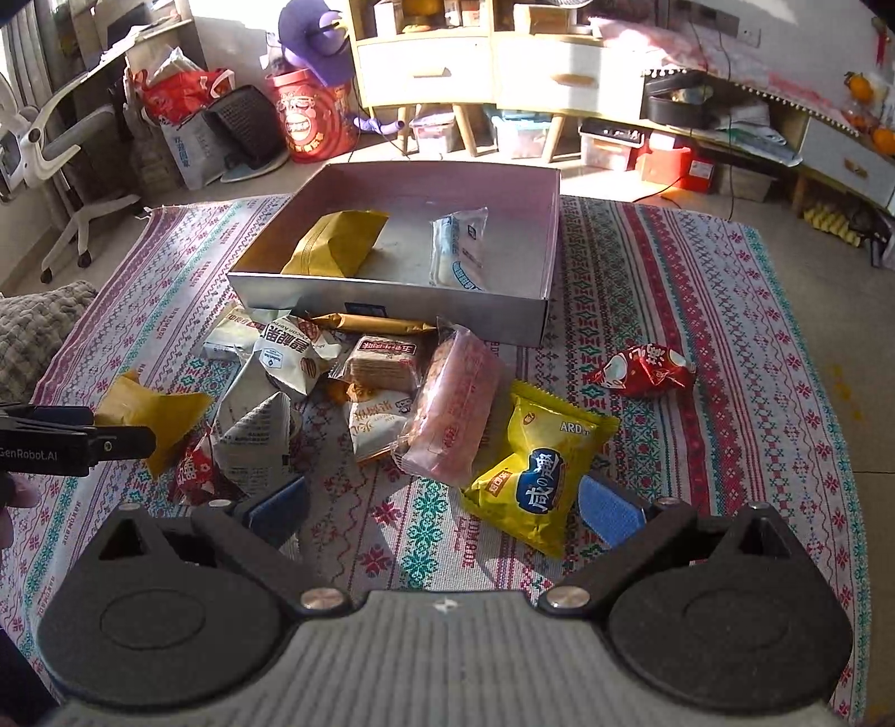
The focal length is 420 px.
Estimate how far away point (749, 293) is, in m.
0.30
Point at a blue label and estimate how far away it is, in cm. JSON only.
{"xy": [536, 476], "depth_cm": 19.1}
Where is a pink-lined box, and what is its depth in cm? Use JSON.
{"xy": [391, 294], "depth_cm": 26.5}
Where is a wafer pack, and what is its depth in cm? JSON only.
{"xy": [384, 364], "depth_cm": 24.0}
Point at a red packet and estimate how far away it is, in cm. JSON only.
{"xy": [643, 368], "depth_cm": 22.9}
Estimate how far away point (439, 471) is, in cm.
20.5
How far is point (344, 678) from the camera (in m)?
0.04
